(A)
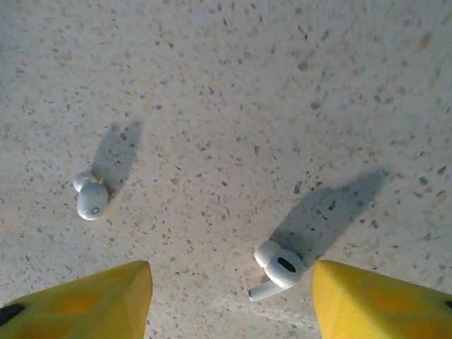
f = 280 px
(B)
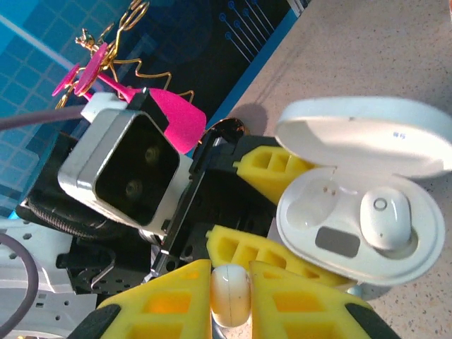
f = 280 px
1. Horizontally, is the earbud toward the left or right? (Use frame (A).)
left
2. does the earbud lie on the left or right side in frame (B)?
right
